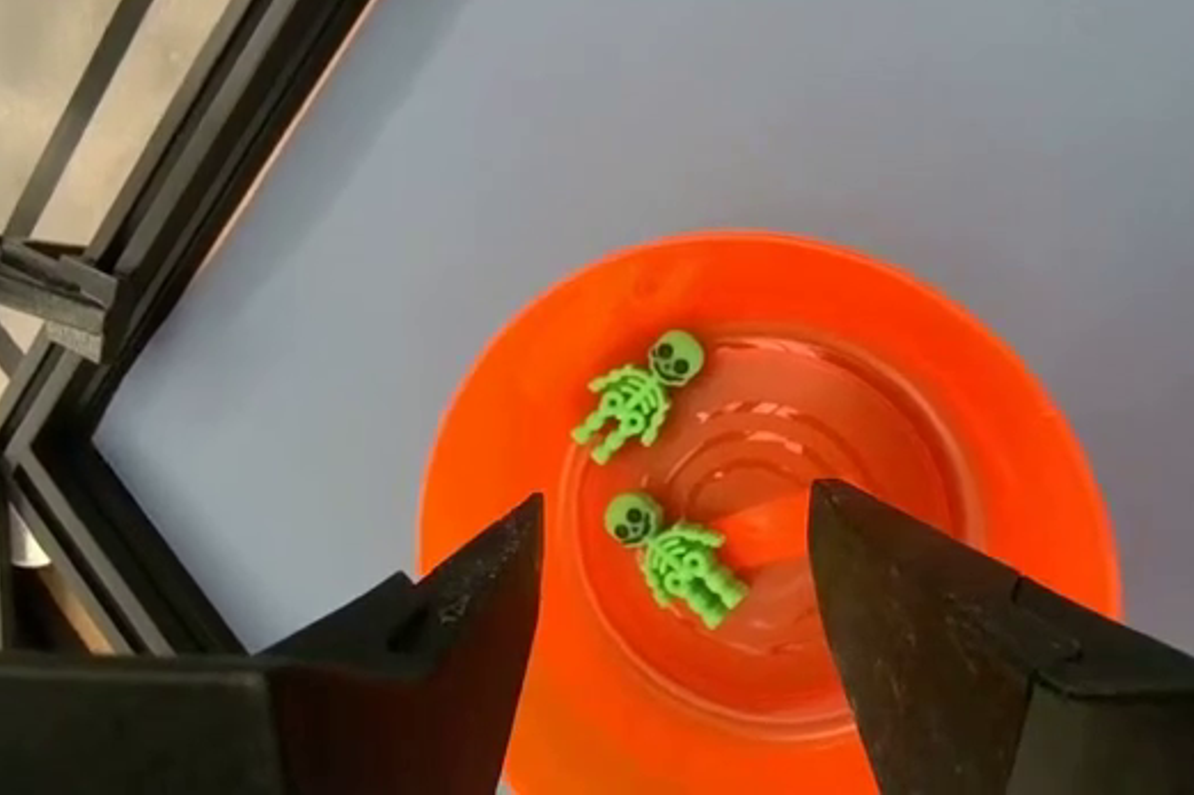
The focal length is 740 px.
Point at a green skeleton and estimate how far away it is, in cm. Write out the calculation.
Pixel: (633, 390)
Edges: (576, 442), (705, 358)
Size in pixels = sqrt((705 - 576)^2 + (442 - 358)^2) = 154 px
Real size: about 3.4 cm
Depth = focal length * real size / size in pixels = 740 * 3.4 / 154 = 16.3 cm
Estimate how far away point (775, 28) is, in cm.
16.3
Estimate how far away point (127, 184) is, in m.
0.22
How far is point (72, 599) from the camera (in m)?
0.23
